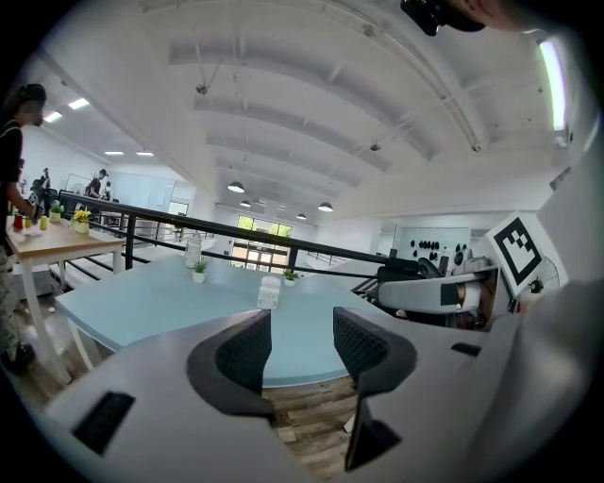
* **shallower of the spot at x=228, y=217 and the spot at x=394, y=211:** the spot at x=394, y=211
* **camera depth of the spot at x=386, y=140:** 8.8 feet
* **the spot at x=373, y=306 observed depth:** 2.3 feet
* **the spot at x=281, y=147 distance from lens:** 12.6 feet
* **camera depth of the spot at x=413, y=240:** 14.9 feet
